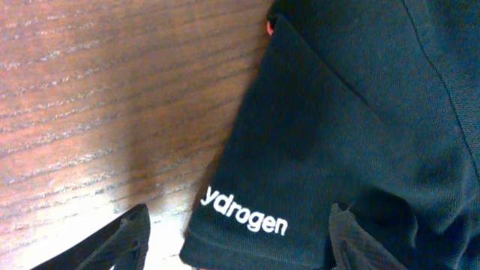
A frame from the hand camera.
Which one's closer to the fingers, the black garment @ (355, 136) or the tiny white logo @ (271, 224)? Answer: It would be the tiny white logo.
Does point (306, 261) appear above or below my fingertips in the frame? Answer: In the frame, point (306, 261) is below the fingertips.
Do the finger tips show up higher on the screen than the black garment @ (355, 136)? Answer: No.
